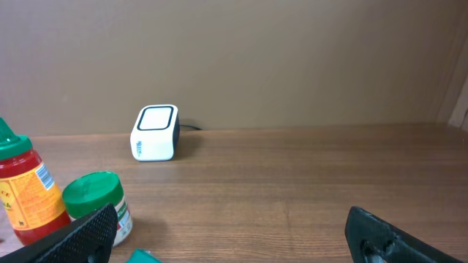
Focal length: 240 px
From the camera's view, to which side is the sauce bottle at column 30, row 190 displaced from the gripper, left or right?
left
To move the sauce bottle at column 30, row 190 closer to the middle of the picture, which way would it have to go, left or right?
right
